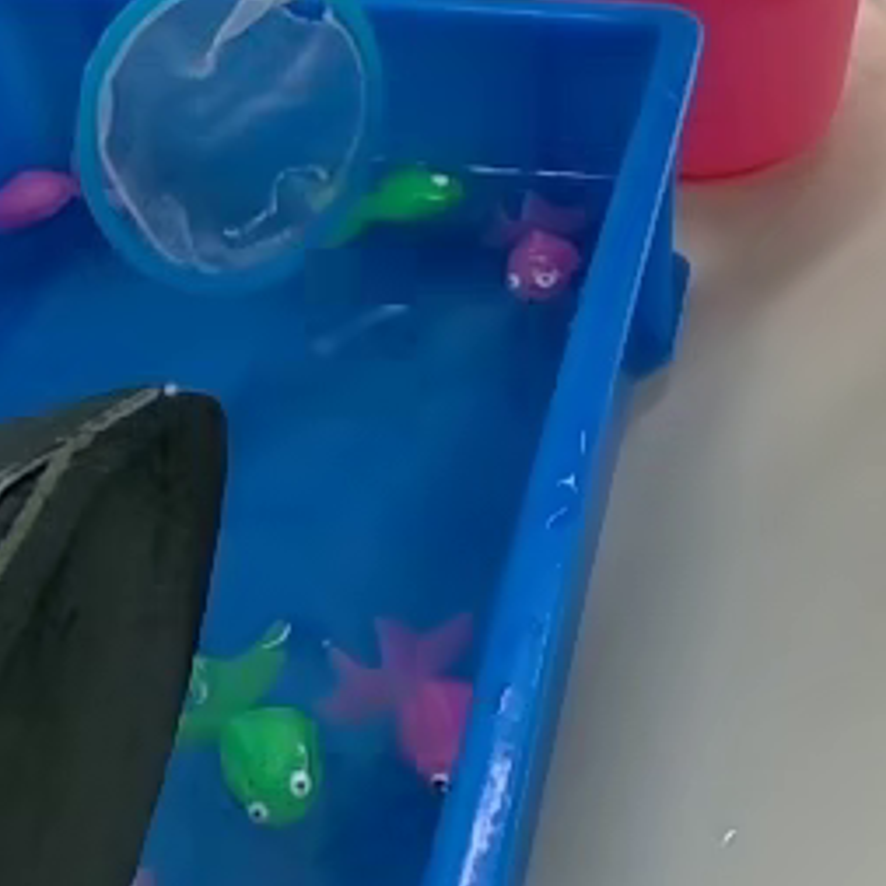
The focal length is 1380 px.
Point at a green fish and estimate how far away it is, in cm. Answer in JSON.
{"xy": [271, 744], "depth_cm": 25.8}
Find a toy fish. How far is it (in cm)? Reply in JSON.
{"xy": [411, 691], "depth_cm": 27.9}
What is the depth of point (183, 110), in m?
0.312
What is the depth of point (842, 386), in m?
0.365
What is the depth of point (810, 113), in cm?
43.5
